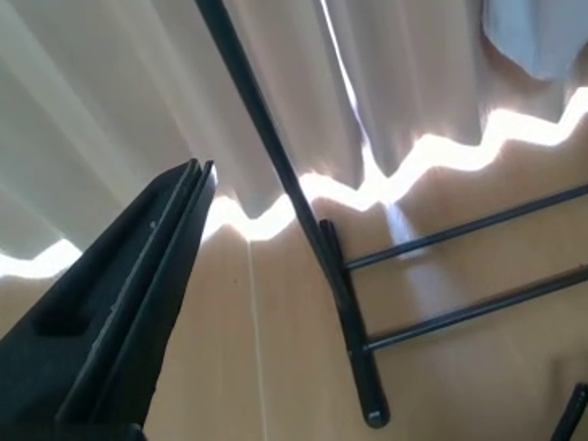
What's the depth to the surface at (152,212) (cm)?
15.8 cm

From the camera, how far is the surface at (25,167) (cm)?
96.3 cm

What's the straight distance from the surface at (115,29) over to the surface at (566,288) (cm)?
80.5 cm

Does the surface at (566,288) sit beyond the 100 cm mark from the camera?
No

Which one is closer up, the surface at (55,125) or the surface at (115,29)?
The surface at (115,29)

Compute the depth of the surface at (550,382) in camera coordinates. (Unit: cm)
75.3 cm

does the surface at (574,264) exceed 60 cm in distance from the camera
Yes

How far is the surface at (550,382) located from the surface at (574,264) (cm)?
20.9 cm

